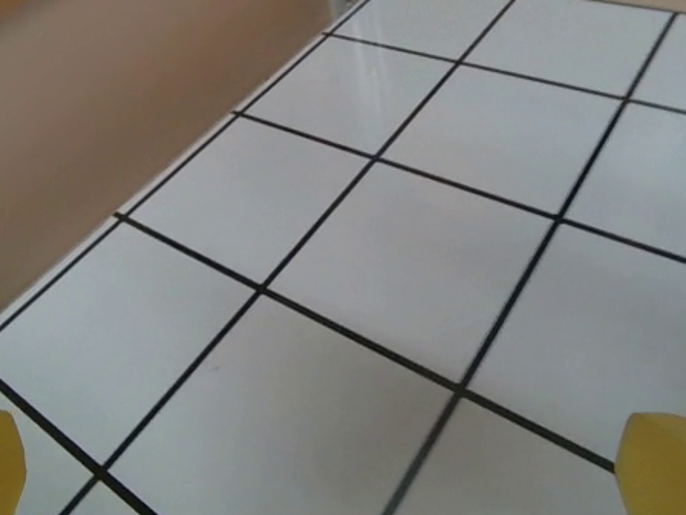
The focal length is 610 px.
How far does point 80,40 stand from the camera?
315 millimetres

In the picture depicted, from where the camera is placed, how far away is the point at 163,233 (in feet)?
1.018

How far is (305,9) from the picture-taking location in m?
0.451

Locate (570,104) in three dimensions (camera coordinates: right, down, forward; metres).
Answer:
(0.125, -0.084, 0.335)

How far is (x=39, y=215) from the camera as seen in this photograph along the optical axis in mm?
318

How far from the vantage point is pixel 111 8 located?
1.066ft

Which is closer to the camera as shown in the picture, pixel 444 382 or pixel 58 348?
pixel 444 382

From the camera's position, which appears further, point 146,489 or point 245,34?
point 245,34

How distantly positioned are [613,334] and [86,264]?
24.5 cm

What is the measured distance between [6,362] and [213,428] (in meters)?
0.109

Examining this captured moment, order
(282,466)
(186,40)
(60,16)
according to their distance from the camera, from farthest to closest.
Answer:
(186,40) > (60,16) > (282,466)

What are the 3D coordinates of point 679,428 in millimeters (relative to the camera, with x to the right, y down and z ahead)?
(46, 24, 87)

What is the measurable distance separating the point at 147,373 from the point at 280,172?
130 mm

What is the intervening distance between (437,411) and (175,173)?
201 millimetres

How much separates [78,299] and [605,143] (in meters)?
0.275

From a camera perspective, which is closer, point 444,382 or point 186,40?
point 444,382

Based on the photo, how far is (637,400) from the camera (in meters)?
0.224

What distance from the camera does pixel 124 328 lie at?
273 mm

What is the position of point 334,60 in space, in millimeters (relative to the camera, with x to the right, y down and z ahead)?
(-6, -131, 397)

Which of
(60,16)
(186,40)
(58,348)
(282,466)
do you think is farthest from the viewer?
(186,40)

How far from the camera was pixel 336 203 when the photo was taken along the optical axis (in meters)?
0.310

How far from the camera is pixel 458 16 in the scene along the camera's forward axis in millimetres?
412

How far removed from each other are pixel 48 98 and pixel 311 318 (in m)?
0.186
